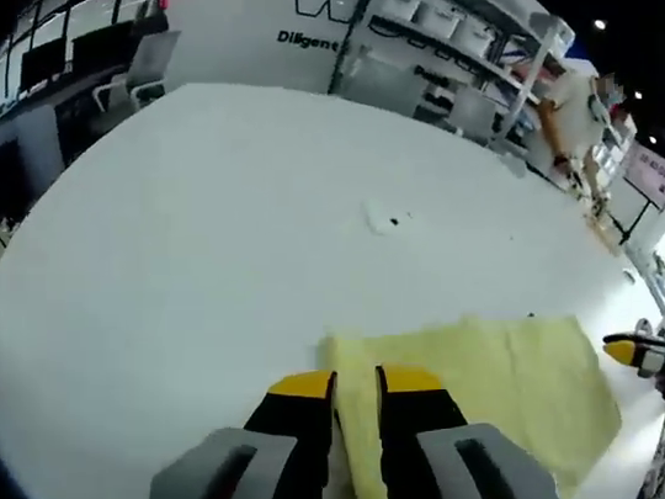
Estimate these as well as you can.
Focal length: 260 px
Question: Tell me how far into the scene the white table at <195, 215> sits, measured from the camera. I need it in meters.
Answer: 0.225 m

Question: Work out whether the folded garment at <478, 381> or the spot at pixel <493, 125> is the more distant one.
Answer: The spot at pixel <493, 125>

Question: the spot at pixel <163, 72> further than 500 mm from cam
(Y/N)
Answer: Y

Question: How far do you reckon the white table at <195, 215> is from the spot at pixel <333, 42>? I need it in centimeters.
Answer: 230.4 cm

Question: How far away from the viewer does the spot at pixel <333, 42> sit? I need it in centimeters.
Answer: 172.8 cm

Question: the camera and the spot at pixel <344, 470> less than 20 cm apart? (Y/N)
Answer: Y

